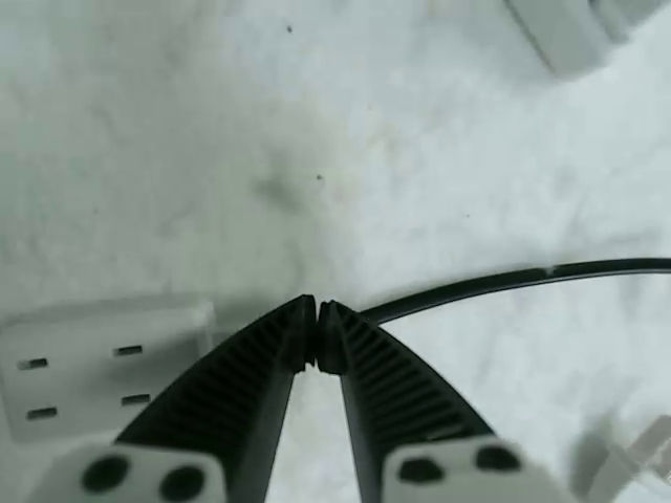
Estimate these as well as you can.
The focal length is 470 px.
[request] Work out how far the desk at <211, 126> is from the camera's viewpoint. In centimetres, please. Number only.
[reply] 12.5
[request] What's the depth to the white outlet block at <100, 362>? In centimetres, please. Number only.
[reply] 12.6
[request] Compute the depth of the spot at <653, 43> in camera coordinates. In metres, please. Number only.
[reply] 0.135
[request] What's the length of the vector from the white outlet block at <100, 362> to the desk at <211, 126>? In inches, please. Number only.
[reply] 2.7
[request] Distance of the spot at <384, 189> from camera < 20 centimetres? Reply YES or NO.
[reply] YES
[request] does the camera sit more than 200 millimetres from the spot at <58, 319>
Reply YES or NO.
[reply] NO
